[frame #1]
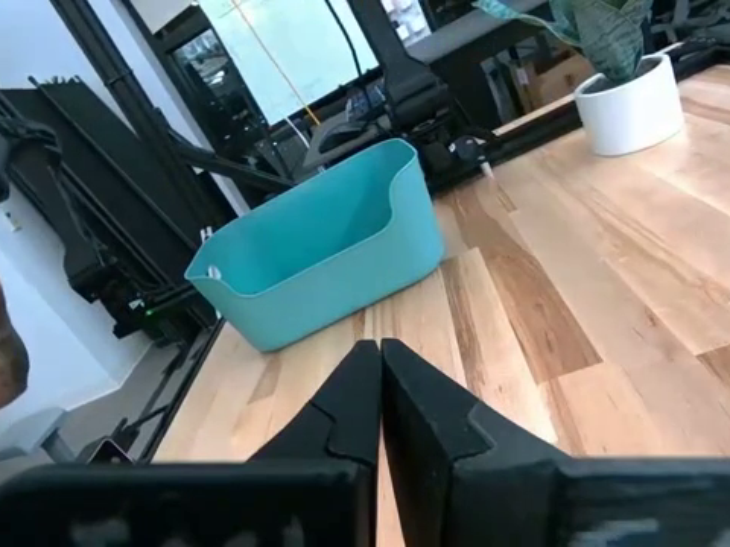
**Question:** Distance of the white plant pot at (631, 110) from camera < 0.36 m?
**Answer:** nope

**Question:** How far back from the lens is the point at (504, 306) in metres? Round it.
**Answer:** 0.4 m from the camera.

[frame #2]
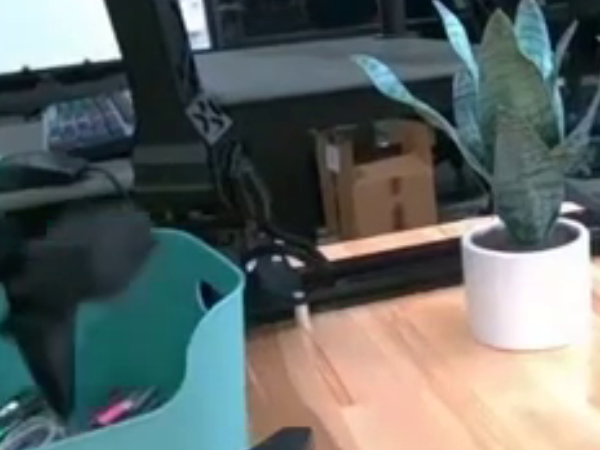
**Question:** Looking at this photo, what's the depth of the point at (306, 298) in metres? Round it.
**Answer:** It's 0.7 m away.

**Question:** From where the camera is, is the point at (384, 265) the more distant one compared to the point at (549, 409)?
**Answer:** yep

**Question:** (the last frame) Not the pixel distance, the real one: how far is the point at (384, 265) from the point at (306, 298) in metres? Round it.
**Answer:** Roughly 0.1 m in a straight line.

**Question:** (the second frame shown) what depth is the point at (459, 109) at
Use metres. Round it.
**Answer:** It's roughly 0.6 m from the lens.

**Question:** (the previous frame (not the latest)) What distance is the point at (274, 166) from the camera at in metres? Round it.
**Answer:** Looks like 3.6 m.

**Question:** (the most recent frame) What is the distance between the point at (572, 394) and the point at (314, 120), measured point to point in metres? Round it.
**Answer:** Just about 0.6 m.

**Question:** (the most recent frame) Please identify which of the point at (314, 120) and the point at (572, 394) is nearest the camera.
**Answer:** the point at (572, 394)

